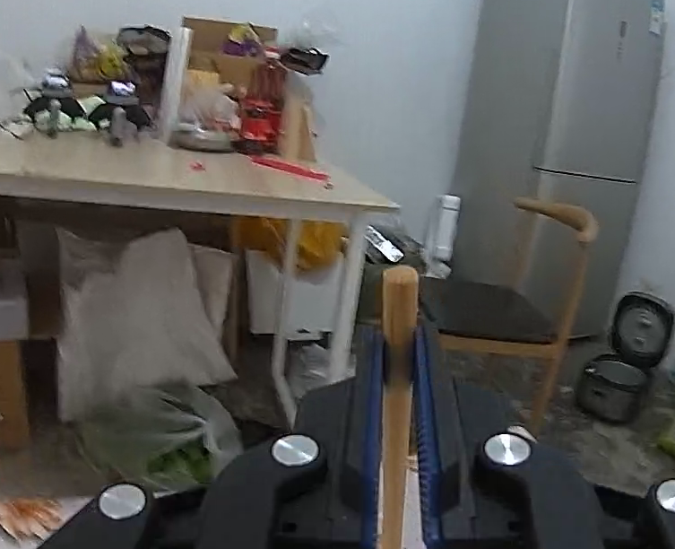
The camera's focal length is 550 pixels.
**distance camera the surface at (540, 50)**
186.1cm.

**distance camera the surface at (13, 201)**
173.2cm.

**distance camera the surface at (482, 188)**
223.2cm.

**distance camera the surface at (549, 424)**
163.5cm.

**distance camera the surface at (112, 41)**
163.3cm.

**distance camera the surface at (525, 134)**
197.7cm.

